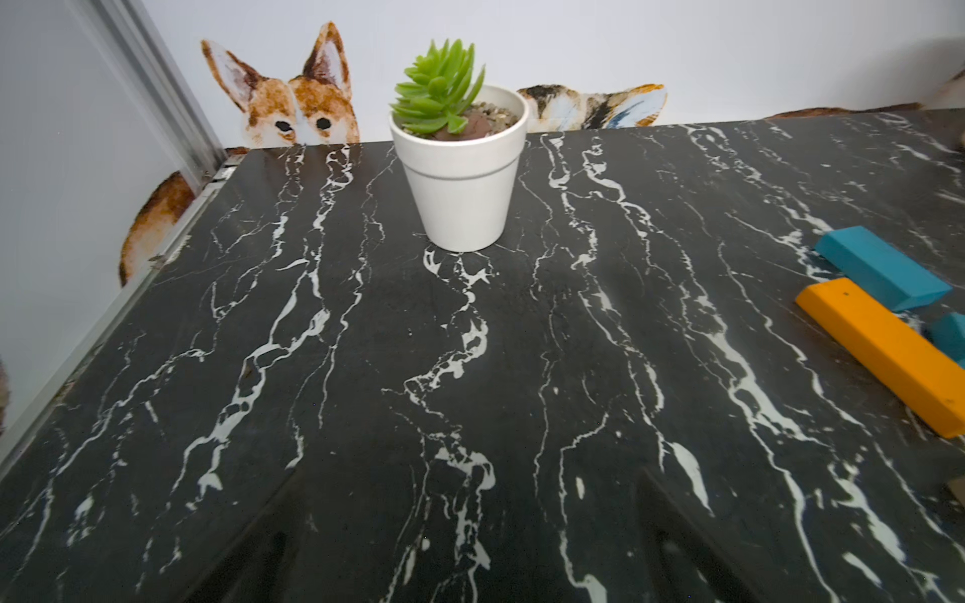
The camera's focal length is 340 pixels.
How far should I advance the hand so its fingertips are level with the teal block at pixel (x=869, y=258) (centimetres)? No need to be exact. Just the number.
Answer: 15
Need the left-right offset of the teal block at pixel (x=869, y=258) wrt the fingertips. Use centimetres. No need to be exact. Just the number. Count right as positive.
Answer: +26
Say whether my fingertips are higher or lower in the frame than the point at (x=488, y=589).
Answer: higher
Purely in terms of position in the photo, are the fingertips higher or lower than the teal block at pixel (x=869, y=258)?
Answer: lower
